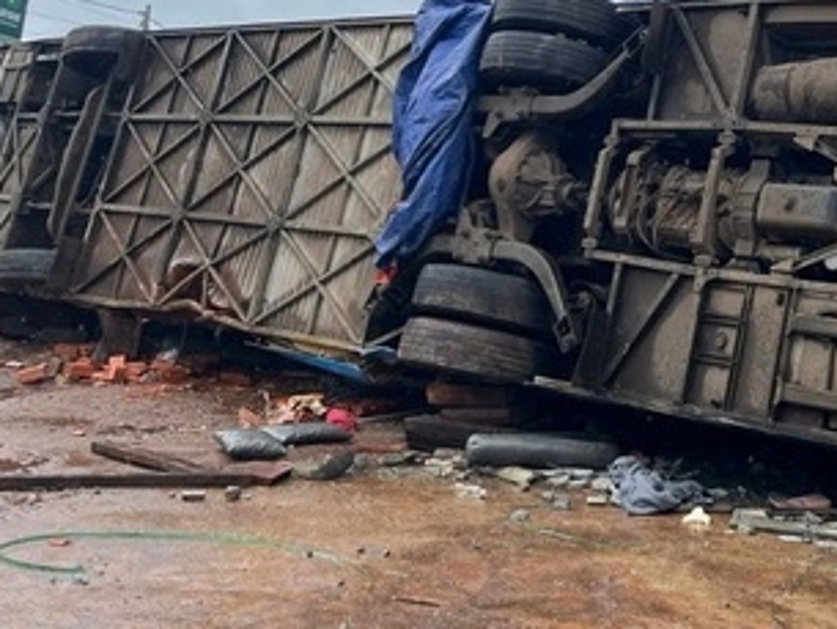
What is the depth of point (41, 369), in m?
7.828
